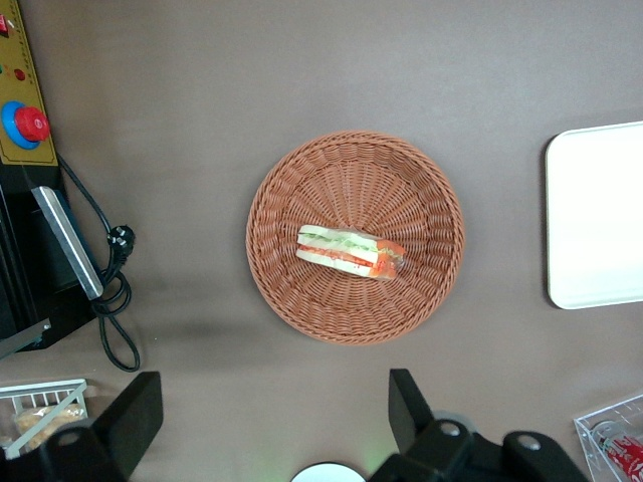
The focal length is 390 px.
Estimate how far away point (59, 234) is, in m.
0.478
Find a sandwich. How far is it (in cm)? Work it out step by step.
Pixel: (349, 251)
Edges: (343, 272), (355, 231)
Apparent size = sqrt((355 - 343)**2 + (272 - 231)**2) = 43 px
True size ~ 5.2 cm
Distance = focal length * true size / apparent size = 390 * 5.2 / 43 = 47.2 cm
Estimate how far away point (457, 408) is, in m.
0.631
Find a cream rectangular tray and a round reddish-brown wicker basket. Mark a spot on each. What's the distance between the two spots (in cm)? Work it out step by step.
Cream rectangular tray: pixel (598, 220), depth ~ 57.0 cm
Round reddish-brown wicker basket: pixel (353, 171), depth ~ 55.1 cm
Offset across the image ~ 36.9 cm
Depth offset = 57.0 - 55.1 = 1.9 cm
Distance = sqrt(offset across the image**2 + depth offset**2) = sqrt(36.9**2 + 1.9**2) = 36.9 cm
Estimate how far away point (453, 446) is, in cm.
9.8
